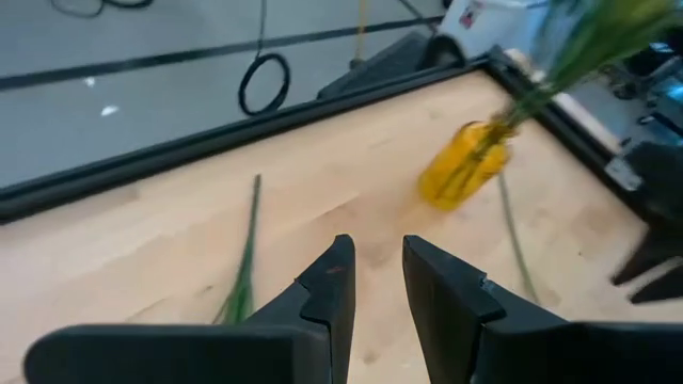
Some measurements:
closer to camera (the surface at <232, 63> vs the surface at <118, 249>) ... the surface at <118, 249>
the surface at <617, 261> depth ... 49.0 cm
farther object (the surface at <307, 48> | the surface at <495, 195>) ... the surface at <307, 48>
